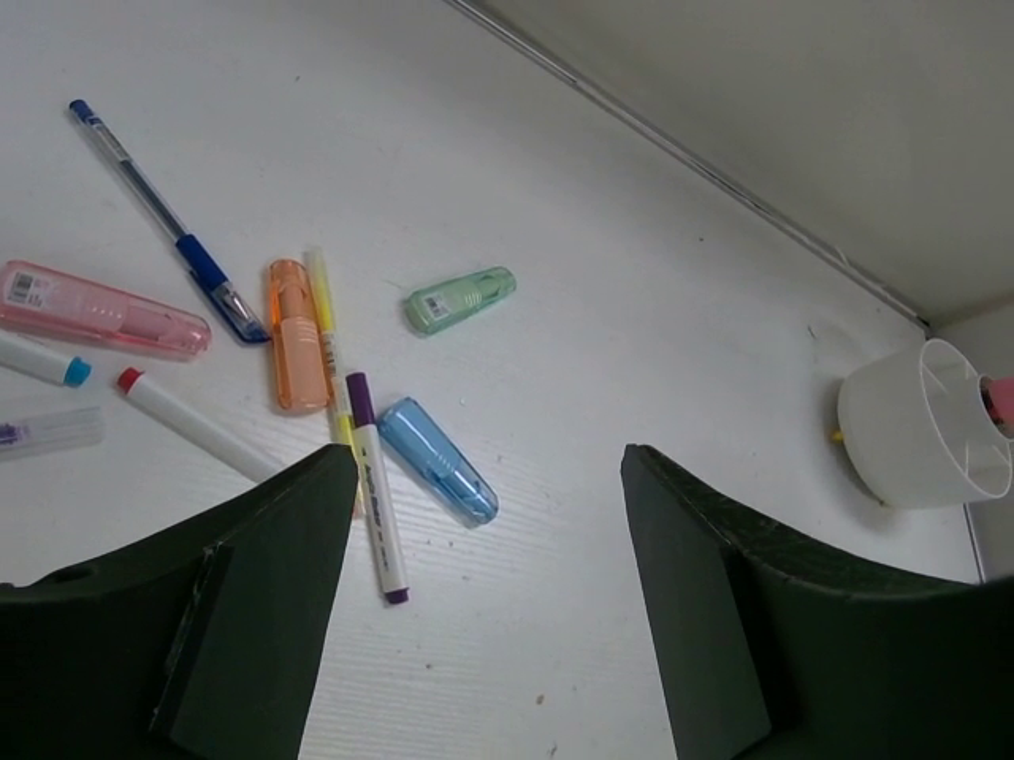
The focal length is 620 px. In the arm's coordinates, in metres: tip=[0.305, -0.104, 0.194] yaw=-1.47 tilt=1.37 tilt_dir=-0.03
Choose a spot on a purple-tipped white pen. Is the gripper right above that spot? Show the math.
Purple-tipped white pen: at (382, 523)
Spot straight below the gripper: (288, 566)
Gap right in the image ≈ 0.043 m
Gap up in the image ≈ 0.025 m
Image right, in the arm's axes = (cos(yaw), sin(yaw)) = (cos(-1.47), sin(-1.47)) = (0.101, -0.995)
Image up, in the arm's axes = (-sin(yaw), cos(yaw)) = (0.995, 0.101)
Move = gap right * image right + gap up * image up = 0.043 * (0.101, -0.995) + 0.025 * (0.995, 0.101) = (0.029, -0.040) m
Target = tip + move = (0.305, -0.104) + (0.029, -0.040) = (0.334, -0.144) m
Distance to move = sqrt(0.029^2 + (-0.040)^2) = 0.049 m
Lined up (within 0.02 m)? 0.049 >= 0.02, so no
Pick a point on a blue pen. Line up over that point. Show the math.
Blue pen: at (213, 281)
Spot straight below the gripper: (288, 566)
Gap right in the image ≈ -0.060 m
Gap up in the image ≈ 0.133 m
Image right, in the arm's axes = (cos(yaw), sin(yaw)) = (cos(-1.47), sin(-1.47)) = (0.101, -0.995)
Image up, in the arm's axes = (-sin(yaw), cos(yaw)) = (0.995, 0.101)
Move = gap right * image right + gap up * image up = -0.060 * (0.101, -0.995) + 0.133 * (0.995, 0.101) = (0.126, 0.073) m
Target = tip + move = (0.305, -0.104) + (0.126, 0.073) = (0.431, -0.031) m
Distance to move = sqrt(0.126^2 + 0.073^2) = 0.146 m
Lined up before moving (within 0.02 m)? 0.146 >= 0.02, so no
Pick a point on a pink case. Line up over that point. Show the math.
Pink case: at (51, 301)
Spot straight below the gripper: (288, 566)
Gap right in the image ≈ -0.119 m
Gap up in the image ≈ 0.097 m
Image right, in the arm's axes = (cos(yaw), sin(yaw)) = (cos(-1.47), sin(-1.47)) = (0.101, -0.995)
Image up, in the arm's axes = (-sin(yaw), cos(yaw)) = (0.995, 0.101)
Move = gap right * image right + gap up * image up = -0.119 * (0.101, -0.995) + 0.097 * (0.995, 0.101) = (0.084, 0.128) m
Target = tip + move = (0.305, -0.104) + (0.084, 0.128) = (0.389, 0.024) m
Distance to move = sqrt(0.084^2 + 0.128^2) = 0.153 m
Lined up before moving (within 0.02 m)? 0.153 >= 0.02, so no
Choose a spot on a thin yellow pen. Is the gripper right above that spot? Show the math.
Thin yellow pen: at (339, 412)
Spot straight below the gripper: (288, 566)
Gap right in the image ≈ 0.013 m
Gap up in the image ≈ 0.079 m
Image right, in the arm's axes = (cos(yaw), sin(yaw)) = (cos(-1.47), sin(-1.47)) = (0.101, -0.995)
Image up, in the arm's axes = (-sin(yaw), cos(yaw)) = (0.995, 0.101)
Move = gap right * image right + gap up * image up = 0.013 * (0.101, -0.995) + 0.079 * (0.995, 0.101) = (0.080, -0.005) m
Target = tip + move = (0.305, -0.104) + (0.080, -0.005) = (0.385, -0.109) m
Distance to move = sqrt(0.080^2 + (-0.005)^2) = 0.080 m
Lined up (within 0.02 m)? 0.080 >= 0.02, so no
